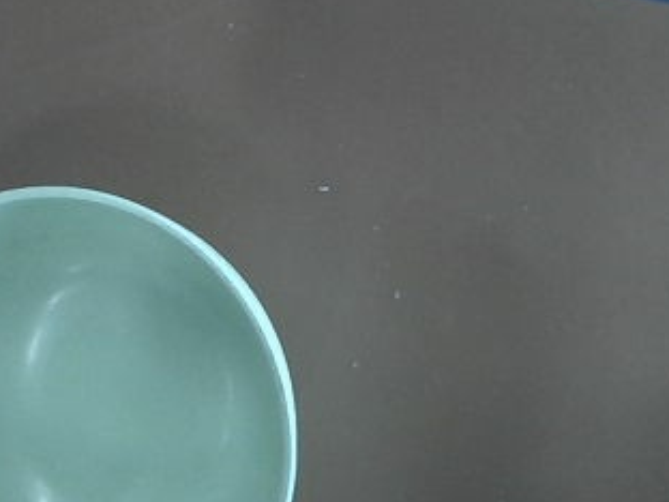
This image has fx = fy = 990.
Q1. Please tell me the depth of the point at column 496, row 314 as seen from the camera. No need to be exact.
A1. About 12 in

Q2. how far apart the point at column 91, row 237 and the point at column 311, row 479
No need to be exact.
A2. About 4 in

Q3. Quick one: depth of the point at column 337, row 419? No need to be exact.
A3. About 13 in

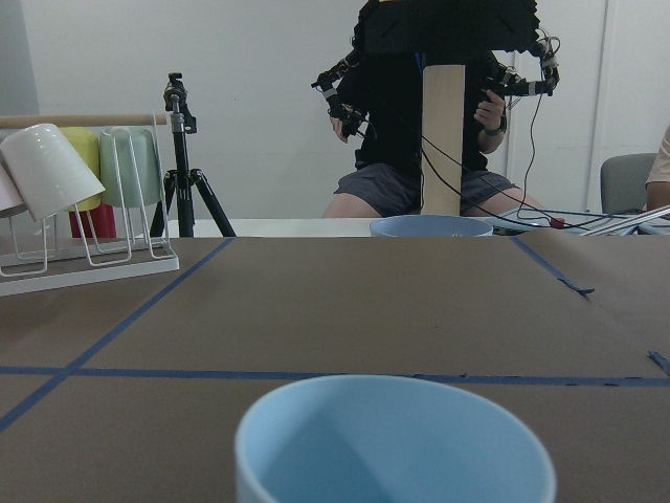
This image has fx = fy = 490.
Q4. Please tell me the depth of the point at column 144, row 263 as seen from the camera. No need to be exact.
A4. About 22 in

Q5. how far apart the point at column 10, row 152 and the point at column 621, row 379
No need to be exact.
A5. About 22 in

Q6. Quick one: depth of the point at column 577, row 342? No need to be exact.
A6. About 14 in

